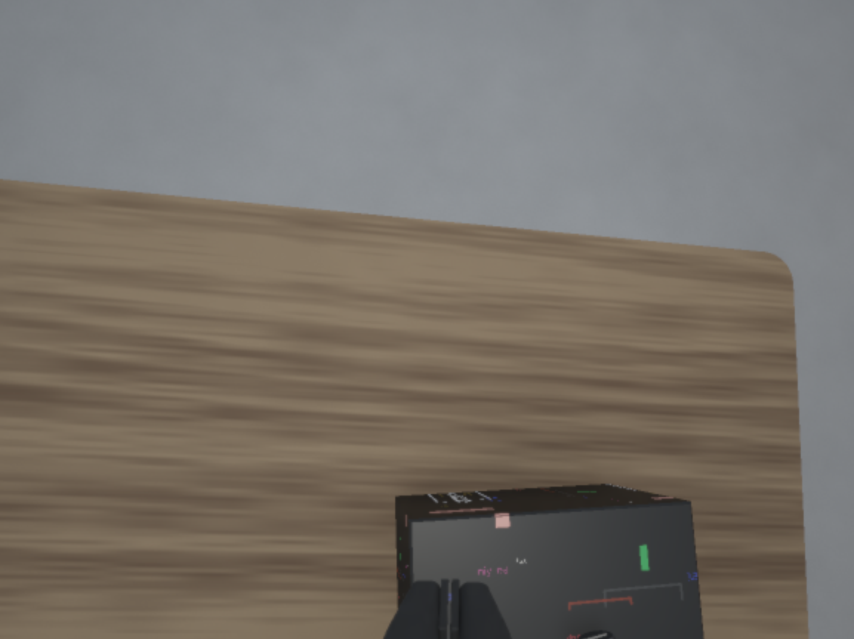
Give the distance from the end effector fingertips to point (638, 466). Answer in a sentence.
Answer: Right now, point (638, 466) is 0.139 meters from the gripper tips.
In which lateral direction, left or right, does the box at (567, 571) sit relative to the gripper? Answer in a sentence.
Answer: Horizontally, the box at (567, 571) is offset from the gripper to the right.
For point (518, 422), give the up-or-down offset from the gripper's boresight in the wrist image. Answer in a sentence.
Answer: From the hand camera's perspective, point (518, 422) is offset from the gripper centerline by 0.007 meters up.
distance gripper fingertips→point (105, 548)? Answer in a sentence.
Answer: Measured at the fingertips, my distance to point (105, 548) is 0.150 meters.
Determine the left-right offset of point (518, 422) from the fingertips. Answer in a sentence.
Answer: In the left-right direction, point (518, 422) is displaced from the claw by 0.026 meters right.
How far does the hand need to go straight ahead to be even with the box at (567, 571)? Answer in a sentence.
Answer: Only counting the approach direction, the box at (567, 571) is forward of the fingertip plane by 0.033 meters.
